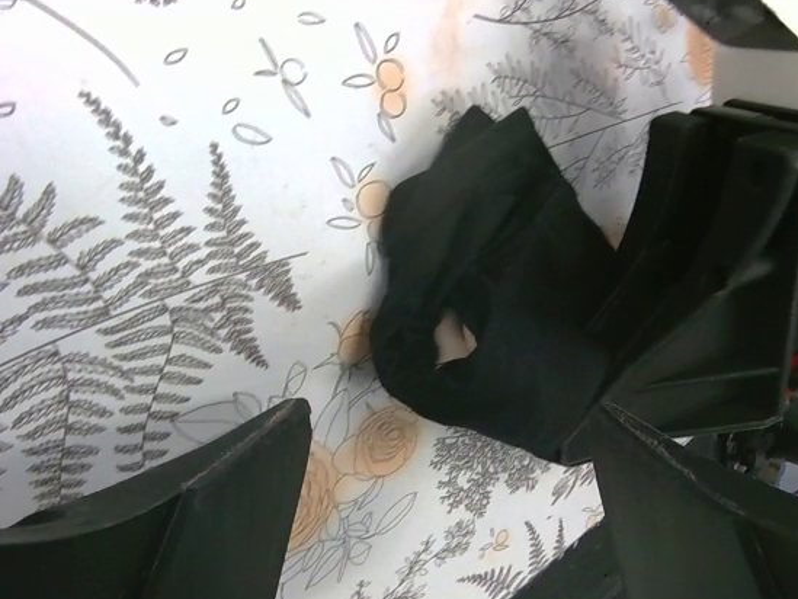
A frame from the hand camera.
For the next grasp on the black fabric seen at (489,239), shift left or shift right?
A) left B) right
B) right
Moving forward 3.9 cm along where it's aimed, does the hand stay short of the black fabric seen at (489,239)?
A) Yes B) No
A) Yes
